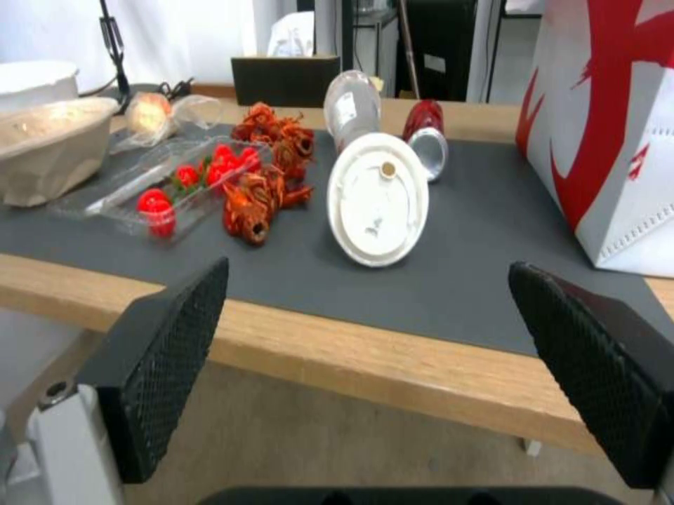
Which has the lower depth value, pixel column 235, row 466 or pixel column 180, row 236?
Pixel column 180, row 236, by the look of it.
depth of the crushed red can
Use cm.
The depth is 44.1cm.
Work out how far pixel column 126, row 95 is from the camera's viewpoint. Use cm.
About 78.9cm.
